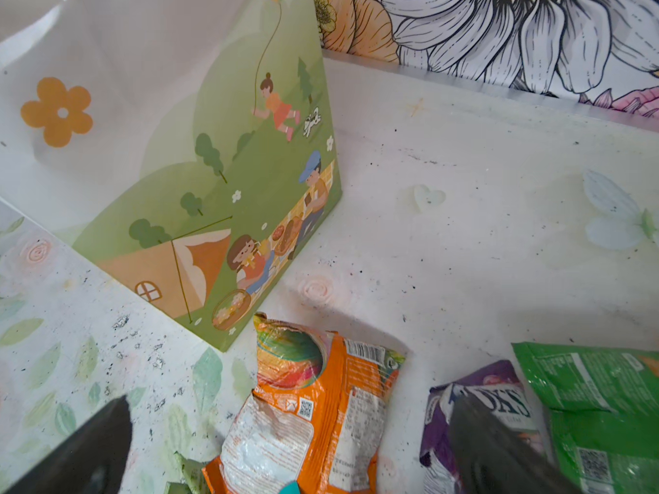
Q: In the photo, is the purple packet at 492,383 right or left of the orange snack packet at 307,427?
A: right
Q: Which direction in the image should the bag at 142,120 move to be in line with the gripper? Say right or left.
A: right
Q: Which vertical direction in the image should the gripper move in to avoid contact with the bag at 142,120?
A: down
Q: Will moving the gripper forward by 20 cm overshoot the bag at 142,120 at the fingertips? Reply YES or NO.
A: YES
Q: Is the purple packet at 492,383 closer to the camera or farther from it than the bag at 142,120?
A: farther
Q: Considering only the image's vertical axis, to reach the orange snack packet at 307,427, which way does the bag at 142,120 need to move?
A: down
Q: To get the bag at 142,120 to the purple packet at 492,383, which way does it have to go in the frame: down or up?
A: down
